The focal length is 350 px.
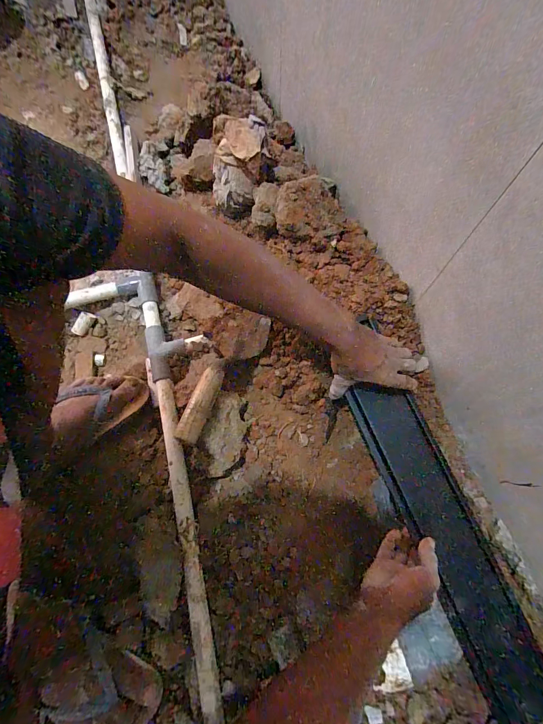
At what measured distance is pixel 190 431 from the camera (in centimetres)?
50.3

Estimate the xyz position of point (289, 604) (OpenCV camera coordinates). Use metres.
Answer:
(0.026, 0.344, 0.493)

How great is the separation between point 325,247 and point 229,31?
2.473 ft

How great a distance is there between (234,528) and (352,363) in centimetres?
30.2

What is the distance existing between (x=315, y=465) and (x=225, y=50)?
100.1 centimetres

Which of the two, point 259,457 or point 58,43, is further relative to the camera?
point 58,43

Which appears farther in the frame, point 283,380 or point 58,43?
point 58,43

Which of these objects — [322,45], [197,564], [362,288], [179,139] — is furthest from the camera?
[322,45]

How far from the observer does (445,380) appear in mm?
560

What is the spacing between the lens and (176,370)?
59.3cm

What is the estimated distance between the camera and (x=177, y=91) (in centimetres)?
81.9

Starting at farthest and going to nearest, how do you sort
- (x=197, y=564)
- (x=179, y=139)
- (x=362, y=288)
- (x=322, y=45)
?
1. (x=322, y=45)
2. (x=179, y=139)
3. (x=362, y=288)
4. (x=197, y=564)

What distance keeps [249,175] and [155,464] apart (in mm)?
516

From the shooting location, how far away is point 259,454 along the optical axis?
0.547 metres

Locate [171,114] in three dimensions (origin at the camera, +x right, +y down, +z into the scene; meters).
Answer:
(-0.226, -0.559, 0.785)

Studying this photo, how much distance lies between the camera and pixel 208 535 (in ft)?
1.681

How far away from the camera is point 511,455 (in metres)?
0.533

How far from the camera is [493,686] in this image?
1.644 feet

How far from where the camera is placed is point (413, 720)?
512 millimetres

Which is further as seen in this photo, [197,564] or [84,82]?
[84,82]

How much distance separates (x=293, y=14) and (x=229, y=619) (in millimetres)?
1195

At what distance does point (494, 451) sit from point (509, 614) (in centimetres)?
24.6

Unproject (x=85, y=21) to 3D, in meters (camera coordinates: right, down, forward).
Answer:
(-0.466, -0.850, 0.869)
